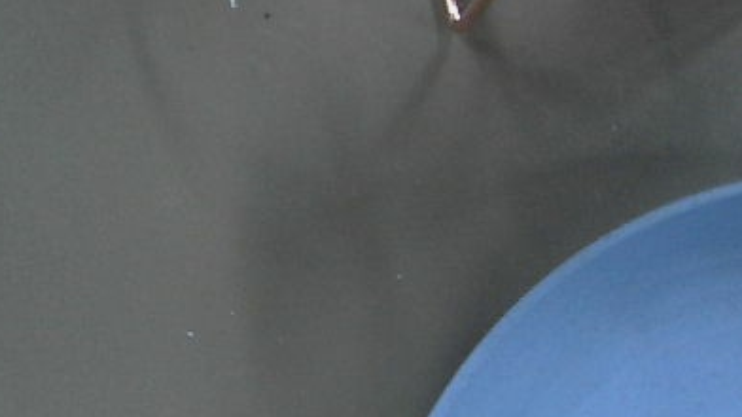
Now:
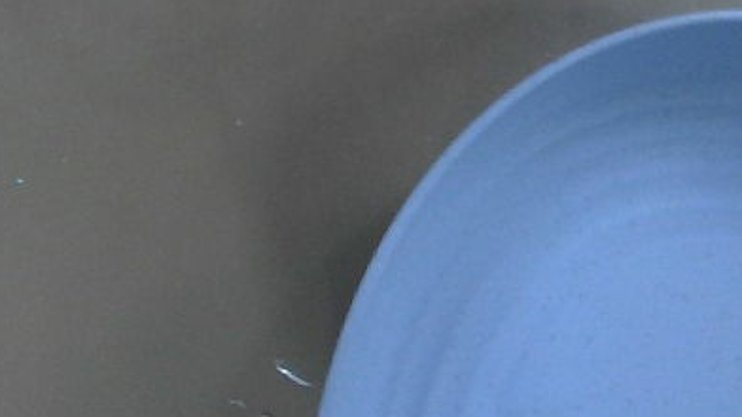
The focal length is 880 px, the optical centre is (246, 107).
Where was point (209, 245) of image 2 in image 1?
[372, 404]
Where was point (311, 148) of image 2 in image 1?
[472, 305]
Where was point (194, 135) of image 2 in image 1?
[355, 291]
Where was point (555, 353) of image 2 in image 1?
out of view
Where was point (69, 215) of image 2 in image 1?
[235, 370]
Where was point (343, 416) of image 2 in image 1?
out of view
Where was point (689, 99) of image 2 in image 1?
out of view
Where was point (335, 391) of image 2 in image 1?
out of view
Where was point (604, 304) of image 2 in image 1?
out of view
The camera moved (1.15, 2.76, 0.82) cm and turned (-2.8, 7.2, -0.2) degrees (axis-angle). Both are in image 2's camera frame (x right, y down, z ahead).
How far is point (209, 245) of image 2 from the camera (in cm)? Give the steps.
In image 1: (372, 404)
Lens distortion: small
Without the rotation = (372, 404) rotated by (2.8, -7.2, 0.2) degrees = (259, 354)
Parallax in y = 354 - 245 = 109 px
Pixels from centre = 354 - 107 = 247 px
Depth = (focal length · move down - pixels from centre · move ahead) / parallax = (880 · 2.76 - 247 · 0.82) / 109 = (2428.8 - 202.54) / 109 = 2226.26 / 109 = 20.4 cm
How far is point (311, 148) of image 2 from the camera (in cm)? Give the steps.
In image 1: (472, 305)
Lens distortion: small
Without the rotation = (472, 305) rotated by (2.8, -7.2, 0.2) degrees = (355, 257)
Parallax in y = 257 - 148 = 109 px
Pixels from centre = 257 - 107 = 150 px
Depth = (focal length · move down - pixels from centre · move ahead) / parallax = (880 · 2.76 - 150 · 0.82) / 109 = (2428.8 - 123) / 109 = 2305.8 / 109 = 21.2 cm
